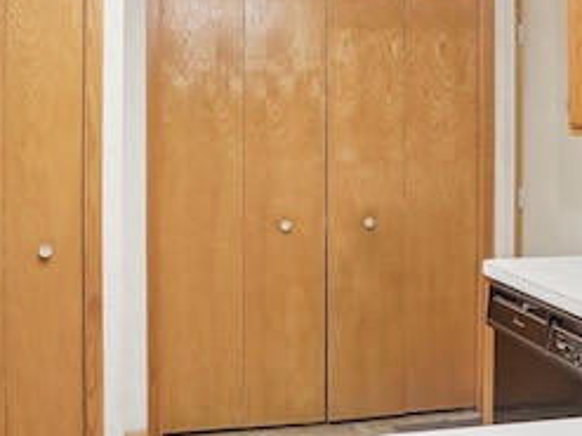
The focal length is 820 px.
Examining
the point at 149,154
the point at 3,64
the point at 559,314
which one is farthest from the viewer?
the point at 149,154

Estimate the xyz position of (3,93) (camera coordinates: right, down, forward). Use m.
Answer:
(-1.02, -0.45, 2.94)

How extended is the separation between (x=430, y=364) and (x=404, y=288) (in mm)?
377

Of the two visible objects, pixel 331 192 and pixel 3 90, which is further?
pixel 331 192

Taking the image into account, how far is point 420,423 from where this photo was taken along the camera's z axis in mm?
3838

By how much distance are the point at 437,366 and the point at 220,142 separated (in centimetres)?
146

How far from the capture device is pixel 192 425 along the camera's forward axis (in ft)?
12.2

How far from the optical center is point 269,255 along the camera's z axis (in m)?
3.70

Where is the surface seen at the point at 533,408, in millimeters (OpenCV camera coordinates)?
(701, 544, 2399)

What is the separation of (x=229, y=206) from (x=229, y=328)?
55cm

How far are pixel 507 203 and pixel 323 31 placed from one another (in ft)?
3.98

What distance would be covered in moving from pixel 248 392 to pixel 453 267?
1101 mm

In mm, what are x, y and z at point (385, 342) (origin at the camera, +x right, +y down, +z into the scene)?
(441, 569, 3853)

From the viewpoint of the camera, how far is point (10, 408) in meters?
3.08

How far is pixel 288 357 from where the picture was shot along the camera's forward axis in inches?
149

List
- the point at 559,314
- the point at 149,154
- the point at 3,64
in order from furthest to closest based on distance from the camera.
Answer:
the point at 149,154, the point at 3,64, the point at 559,314

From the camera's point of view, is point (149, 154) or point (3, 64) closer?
point (3, 64)

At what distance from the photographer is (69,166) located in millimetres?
3012

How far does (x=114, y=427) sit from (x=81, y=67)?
1.33 m

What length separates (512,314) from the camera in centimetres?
250

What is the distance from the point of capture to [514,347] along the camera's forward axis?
250cm

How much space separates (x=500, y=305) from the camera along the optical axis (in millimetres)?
2579

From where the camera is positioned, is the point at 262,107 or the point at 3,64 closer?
the point at 3,64
